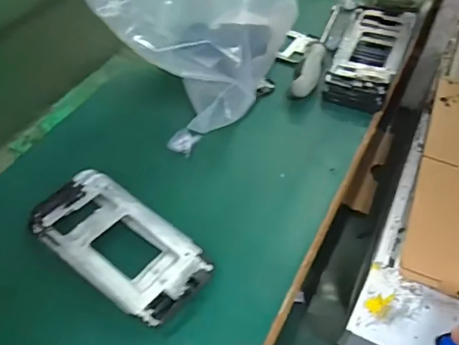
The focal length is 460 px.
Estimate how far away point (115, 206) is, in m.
0.402
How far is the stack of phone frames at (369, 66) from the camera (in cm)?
59.3
